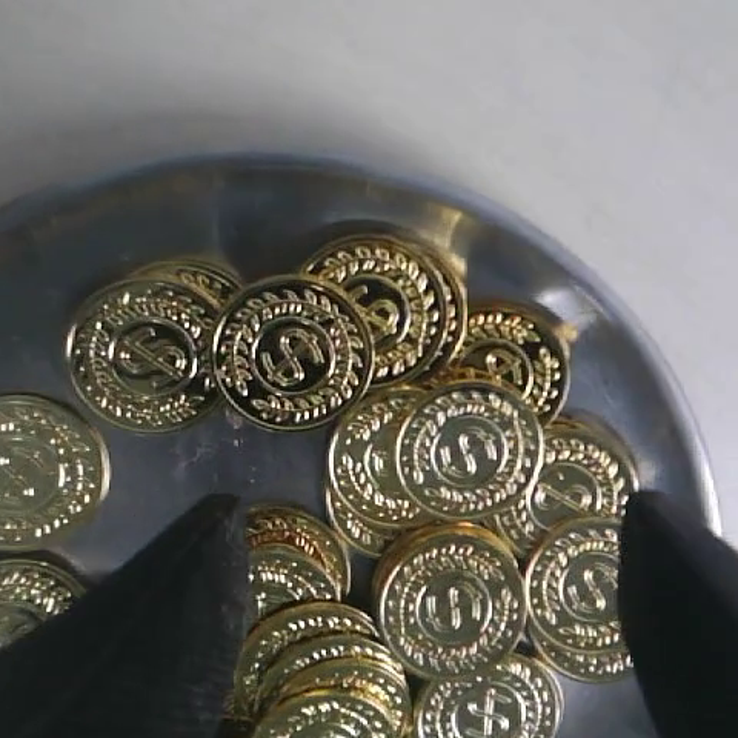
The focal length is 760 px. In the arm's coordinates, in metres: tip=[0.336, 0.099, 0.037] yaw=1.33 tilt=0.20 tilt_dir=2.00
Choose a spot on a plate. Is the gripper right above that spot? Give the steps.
Plate: pixel (16, 275)
Where the gripper would land: (398, 446)
Error right in the picture ≈ -0.076 m
Error up in the picture ≈ 0.036 m
Picture right, in the arm's axes = (cos(yaw), sin(yaw)) = (cos(1.33), sin(1.33)) = (0.238, 0.971)
Picture up, in the arm's axes = (-sin(yaw), cos(yaw)) = (-0.971, 0.238)
Move = error right × picture right + error up × picture up = -0.076 × (0.238, 0.971) + 0.036 × (-0.971, 0.238) = (-0.053, -0.065) m
Goal = tip + move = (0.336, 0.099) + (-0.053, -0.065) = (0.283, 0.034) m
Length of the move = √((-0.053)² + (-0.065)²) = 0.084 m
Lined up (within 0.02 m)? 0.084 ≥ 0.02, so no
